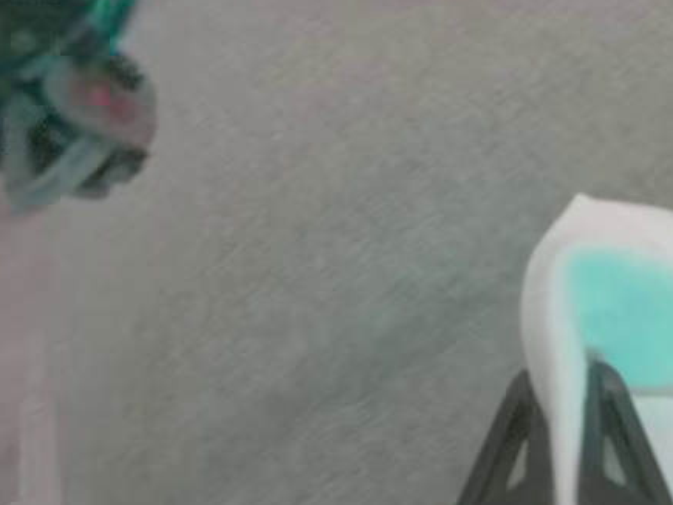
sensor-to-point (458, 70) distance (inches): 9.3
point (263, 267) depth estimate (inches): 8.5
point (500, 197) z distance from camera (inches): 7.4
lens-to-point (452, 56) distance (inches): 9.5
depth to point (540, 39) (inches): 8.9
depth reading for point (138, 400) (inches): 8.1
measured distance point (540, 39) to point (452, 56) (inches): 1.1
